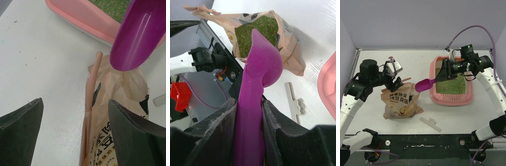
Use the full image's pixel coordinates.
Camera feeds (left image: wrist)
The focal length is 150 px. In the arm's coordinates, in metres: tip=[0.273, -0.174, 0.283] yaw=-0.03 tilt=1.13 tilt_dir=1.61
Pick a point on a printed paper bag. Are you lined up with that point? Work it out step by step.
Printed paper bag: at (111, 90)
Going straight down, the gripper lands at: (96, 113)
Error right in the picture ~ 0.036 m
Error up in the picture ~ 0.019 m
Picture right, in the arm's axes = (cos(yaw), sin(yaw)) = (cos(-0.03), sin(-0.03)) = (1.000, -0.030)
Picture up, in the arm's axes = (-sin(yaw), cos(yaw)) = (0.030, 1.000)
Move = error right * picture right + error up * picture up = 0.036 * (1.000, -0.030) + 0.019 * (0.030, 1.000) = (0.037, 0.018) m
Target = tip + move = (0.273, -0.174) + (0.037, 0.018) = (0.310, -0.156) m
Distance to move = sqrt(0.037**2 + 0.018**2) = 0.041 m
Lined up (within 0.02 m)? 0.041 >= 0.02, so no
